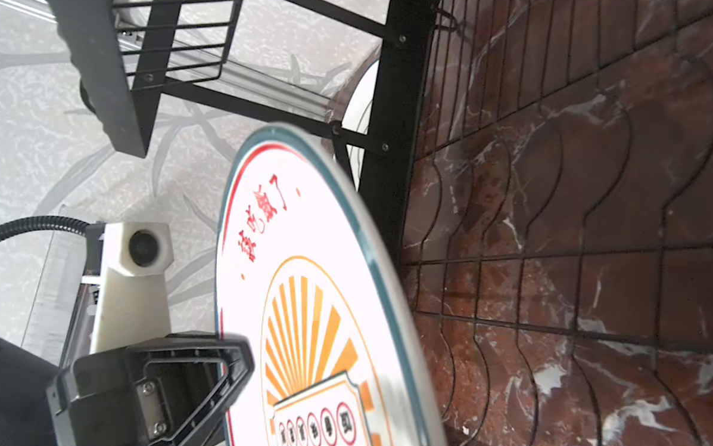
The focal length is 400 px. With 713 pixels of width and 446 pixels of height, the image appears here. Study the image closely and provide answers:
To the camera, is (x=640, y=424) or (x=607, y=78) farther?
(x=607, y=78)

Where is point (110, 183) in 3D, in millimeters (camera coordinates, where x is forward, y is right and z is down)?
(695, -428, -61)

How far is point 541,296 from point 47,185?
2.472 feet

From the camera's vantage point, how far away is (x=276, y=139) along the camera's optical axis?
12.4cm

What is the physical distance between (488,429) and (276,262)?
0.624 feet

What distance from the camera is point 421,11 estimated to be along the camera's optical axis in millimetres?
386

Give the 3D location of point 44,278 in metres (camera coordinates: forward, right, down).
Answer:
(0.640, -0.508, 0.085)

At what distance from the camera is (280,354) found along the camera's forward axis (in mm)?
161

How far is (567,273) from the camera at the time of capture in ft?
0.75

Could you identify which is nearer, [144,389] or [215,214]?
[144,389]

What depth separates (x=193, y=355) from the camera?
0.21 metres

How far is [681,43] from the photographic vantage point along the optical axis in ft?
0.67

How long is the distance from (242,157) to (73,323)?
58.3 centimetres

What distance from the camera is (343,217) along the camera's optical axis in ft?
0.30

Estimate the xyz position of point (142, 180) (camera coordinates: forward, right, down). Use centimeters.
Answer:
(71.6, -38.4, -6.8)

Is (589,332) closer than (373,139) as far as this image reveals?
Yes

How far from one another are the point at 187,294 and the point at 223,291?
1.867ft

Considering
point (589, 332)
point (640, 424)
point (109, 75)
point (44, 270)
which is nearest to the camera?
point (109, 75)

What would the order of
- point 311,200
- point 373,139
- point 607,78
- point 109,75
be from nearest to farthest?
point 311,200
point 109,75
point 607,78
point 373,139

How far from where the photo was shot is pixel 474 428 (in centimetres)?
26.6

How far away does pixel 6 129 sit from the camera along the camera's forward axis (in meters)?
0.64

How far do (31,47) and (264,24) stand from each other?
0.39 meters

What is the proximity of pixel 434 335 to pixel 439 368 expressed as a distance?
0.03 meters
